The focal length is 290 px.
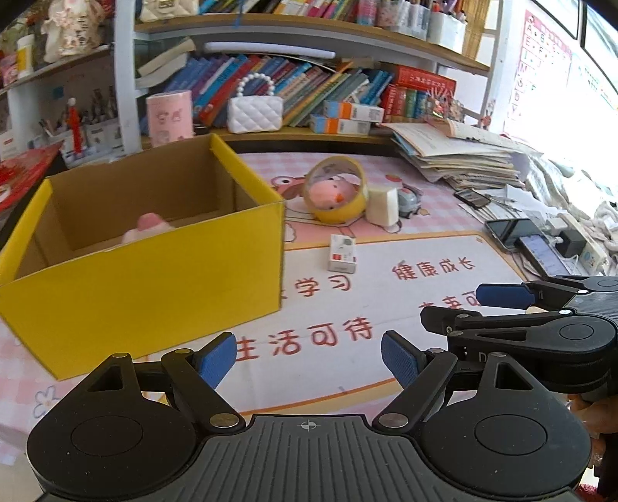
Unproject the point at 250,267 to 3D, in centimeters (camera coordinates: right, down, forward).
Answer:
(-4.6, 0.1, 22.0)

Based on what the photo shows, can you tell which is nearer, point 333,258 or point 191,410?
point 191,410

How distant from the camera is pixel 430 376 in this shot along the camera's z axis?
0.257 ft

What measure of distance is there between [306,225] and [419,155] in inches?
11.45

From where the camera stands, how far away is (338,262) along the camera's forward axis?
0.32 metres

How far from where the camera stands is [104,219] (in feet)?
1.02

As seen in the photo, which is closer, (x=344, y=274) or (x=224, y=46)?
(x=344, y=274)

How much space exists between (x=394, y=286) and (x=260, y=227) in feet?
0.61

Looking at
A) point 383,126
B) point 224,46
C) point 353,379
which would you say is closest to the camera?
point 353,379

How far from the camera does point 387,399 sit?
21.6 cm

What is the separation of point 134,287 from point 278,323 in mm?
136

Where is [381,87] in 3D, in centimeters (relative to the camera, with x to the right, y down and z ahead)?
(19.0, -47.6, 64.5)

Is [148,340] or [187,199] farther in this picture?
[187,199]

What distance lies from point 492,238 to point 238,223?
0.45 meters

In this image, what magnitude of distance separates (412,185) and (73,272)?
0.59 meters

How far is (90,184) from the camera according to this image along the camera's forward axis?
273 mm

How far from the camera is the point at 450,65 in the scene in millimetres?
654

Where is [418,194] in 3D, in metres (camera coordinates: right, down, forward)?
(0.175, -0.117, 0.436)

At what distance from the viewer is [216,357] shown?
0.370 feet

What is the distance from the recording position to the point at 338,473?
44 millimetres

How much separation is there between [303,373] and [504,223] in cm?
45.7

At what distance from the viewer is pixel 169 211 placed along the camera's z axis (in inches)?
14.22

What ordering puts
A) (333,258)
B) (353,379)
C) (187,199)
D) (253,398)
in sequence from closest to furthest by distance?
(253,398)
(353,379)
(333,258)
(187,199)
